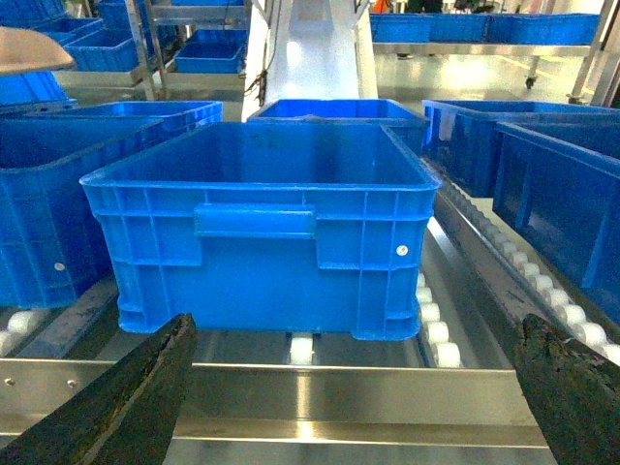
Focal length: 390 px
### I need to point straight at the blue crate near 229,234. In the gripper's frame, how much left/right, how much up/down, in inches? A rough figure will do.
3 inches left, 4 inches down

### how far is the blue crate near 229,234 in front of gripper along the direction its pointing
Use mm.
210 millimeters

